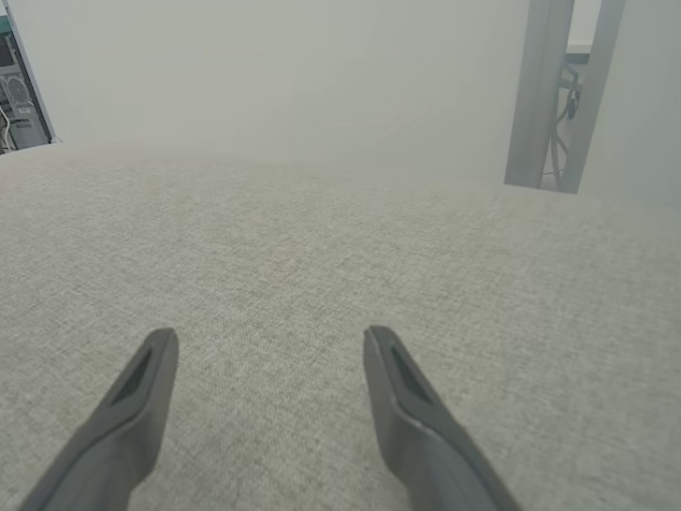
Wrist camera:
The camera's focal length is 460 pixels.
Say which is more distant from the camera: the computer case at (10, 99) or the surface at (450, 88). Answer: The computer case at (10, 99)
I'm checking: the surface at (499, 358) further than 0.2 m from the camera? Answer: No
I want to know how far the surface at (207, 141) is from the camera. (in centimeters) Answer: 75 cm
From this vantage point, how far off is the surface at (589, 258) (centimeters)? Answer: 17 cm
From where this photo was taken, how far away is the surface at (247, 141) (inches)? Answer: 28 in
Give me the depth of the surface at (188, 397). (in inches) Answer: 4 in
